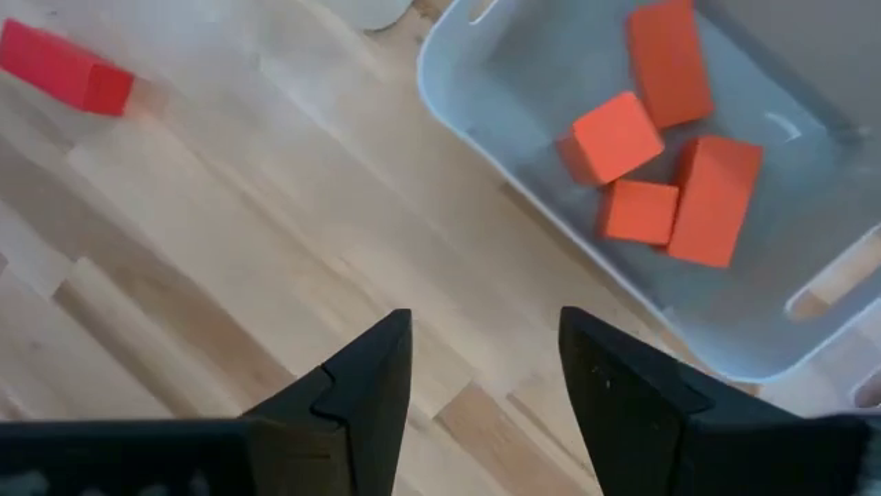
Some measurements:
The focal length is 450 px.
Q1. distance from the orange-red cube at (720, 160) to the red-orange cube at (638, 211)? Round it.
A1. approximately 0.04 m

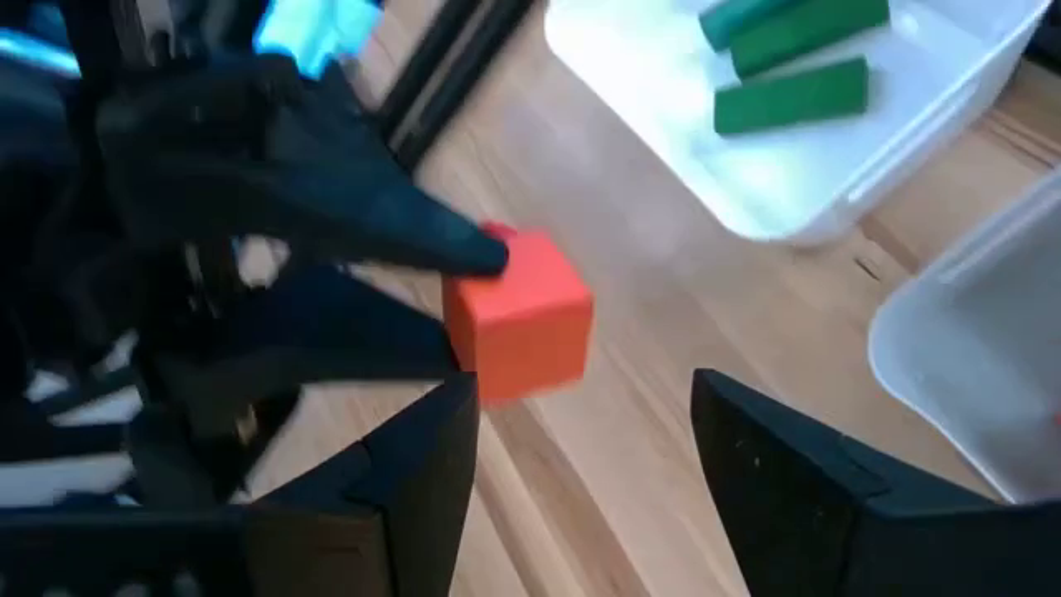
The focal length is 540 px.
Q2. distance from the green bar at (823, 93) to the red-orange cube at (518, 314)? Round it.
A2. approximately 0.23 m

